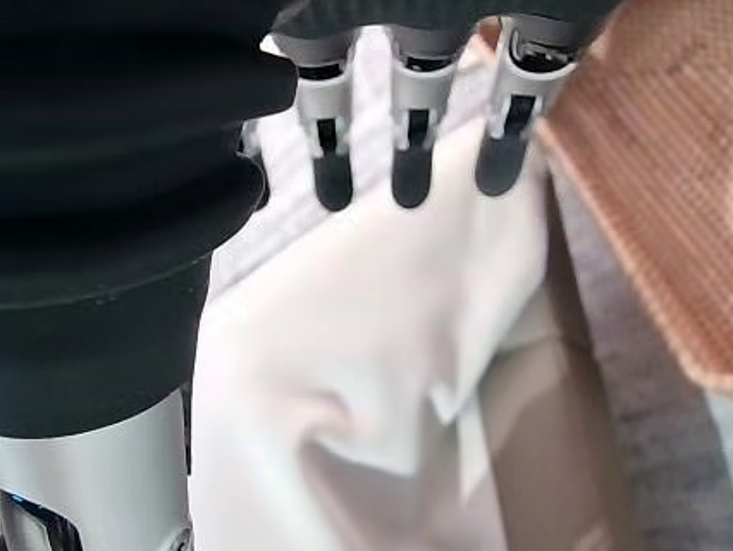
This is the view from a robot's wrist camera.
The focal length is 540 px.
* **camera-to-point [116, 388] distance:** 6.2 cm
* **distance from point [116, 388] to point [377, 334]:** 30.2 cm
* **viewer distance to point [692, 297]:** 39.5 cm
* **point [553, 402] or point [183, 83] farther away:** Point [553, 402]
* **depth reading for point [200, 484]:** 32.7 cm
